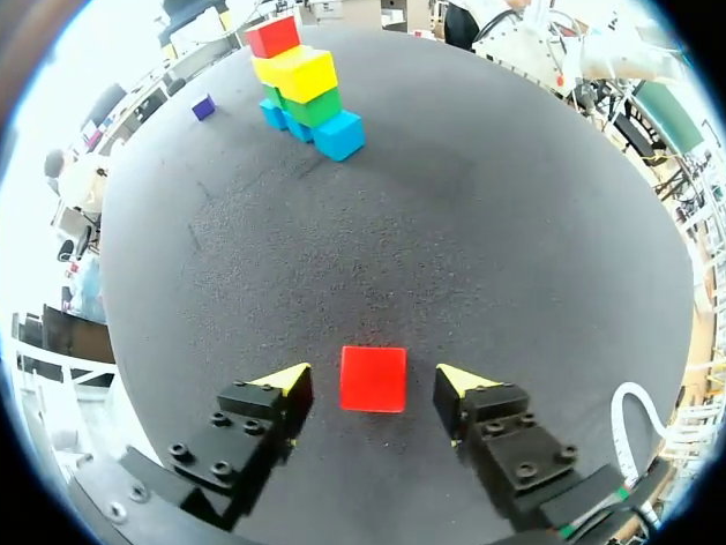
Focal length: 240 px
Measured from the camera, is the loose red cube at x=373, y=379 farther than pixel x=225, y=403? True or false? true
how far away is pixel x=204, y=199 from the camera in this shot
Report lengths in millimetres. around 195 mm
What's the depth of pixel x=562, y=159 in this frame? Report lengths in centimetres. around 17 cm
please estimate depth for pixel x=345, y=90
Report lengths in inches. around 9 in
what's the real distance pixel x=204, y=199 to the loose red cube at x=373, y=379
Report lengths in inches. around 9 in
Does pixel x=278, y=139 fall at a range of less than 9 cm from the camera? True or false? false
